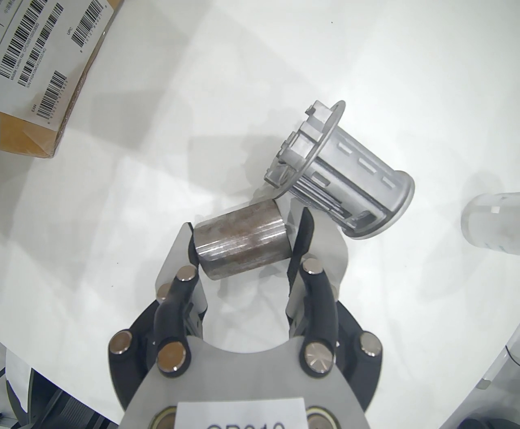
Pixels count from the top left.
Question: How wide does the hand have to open to take the short steel cylinder? Answer in inches. No need to be exact. Digits only.
Answer: 2

